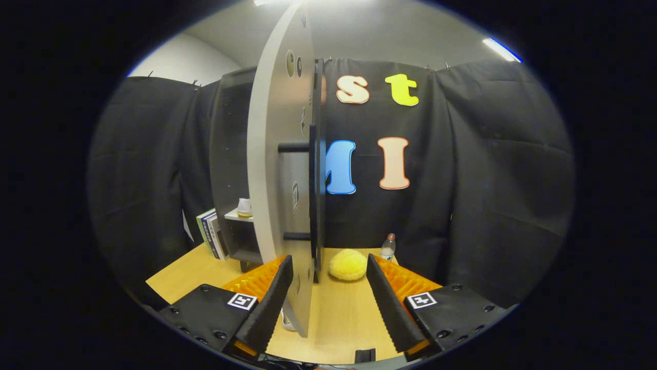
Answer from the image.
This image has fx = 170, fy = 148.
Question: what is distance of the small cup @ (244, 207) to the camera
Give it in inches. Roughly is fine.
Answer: 20 in.

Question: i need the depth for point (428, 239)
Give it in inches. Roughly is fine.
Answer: 33 in.

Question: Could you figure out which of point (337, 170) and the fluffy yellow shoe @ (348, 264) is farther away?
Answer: Point (337, 170).

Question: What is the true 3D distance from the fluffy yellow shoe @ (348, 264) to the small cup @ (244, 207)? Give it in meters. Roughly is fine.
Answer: 0.47 m.

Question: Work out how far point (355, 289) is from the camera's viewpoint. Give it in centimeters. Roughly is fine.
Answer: 54 cm.

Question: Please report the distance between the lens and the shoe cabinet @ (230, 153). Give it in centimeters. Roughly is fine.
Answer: 55 cm.

